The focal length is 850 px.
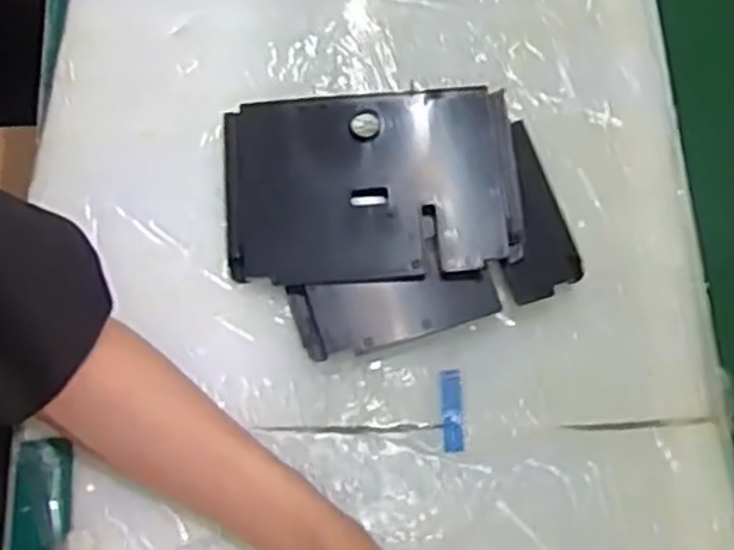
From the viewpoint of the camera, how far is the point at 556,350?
21.01 inches

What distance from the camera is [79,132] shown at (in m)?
0.567

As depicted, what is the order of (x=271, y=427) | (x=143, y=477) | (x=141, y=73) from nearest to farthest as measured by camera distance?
1. (x=143, y=477)
2. (x=271, y=427)
3. (x=141, y=73)

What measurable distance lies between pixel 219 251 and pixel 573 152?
24.6 centimetres

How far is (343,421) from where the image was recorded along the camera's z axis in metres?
0.518

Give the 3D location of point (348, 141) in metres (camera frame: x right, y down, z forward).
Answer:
(-0.012, -0.087, 0.551)

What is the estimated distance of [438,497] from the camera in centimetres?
50.6

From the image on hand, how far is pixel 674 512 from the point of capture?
50.9 cm

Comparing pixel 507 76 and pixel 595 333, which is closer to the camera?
pixel 595 333

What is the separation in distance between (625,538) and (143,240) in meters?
0.347

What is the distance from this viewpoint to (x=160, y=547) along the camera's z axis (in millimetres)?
490

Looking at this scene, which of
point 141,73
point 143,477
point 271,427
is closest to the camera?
point 143,477

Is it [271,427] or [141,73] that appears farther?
[141,73]

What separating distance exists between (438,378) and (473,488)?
6.9cm

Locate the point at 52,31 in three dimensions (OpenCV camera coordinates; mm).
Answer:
(-218, -169, 591)

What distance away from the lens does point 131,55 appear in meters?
0.585

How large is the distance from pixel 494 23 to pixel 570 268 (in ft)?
0.619

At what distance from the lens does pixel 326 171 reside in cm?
54.7

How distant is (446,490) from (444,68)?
287 millimetres

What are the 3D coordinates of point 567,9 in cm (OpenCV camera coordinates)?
(14.4, -19.1, 61.4)

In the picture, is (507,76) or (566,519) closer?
(566,519)

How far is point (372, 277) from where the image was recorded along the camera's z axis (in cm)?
53.1

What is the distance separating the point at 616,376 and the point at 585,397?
24 mm
